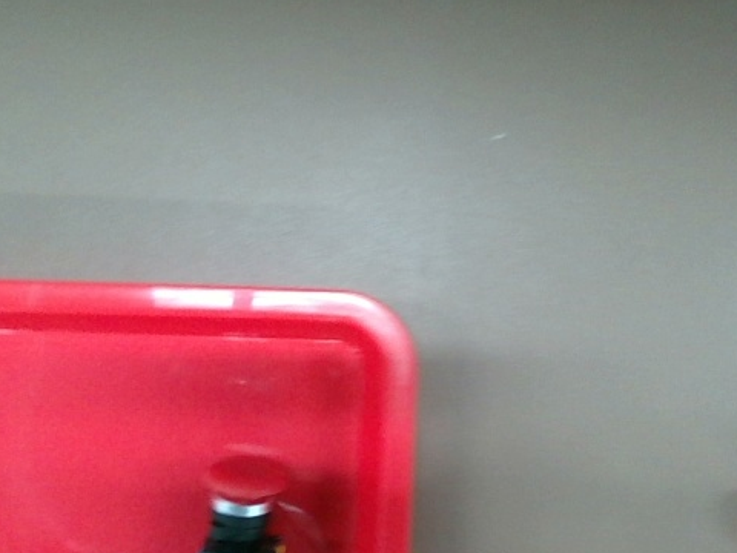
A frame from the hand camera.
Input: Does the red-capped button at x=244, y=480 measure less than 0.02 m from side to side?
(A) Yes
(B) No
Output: (B) No
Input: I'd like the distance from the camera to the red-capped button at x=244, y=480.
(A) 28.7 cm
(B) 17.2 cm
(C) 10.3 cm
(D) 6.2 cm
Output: (A) 28.7 cm
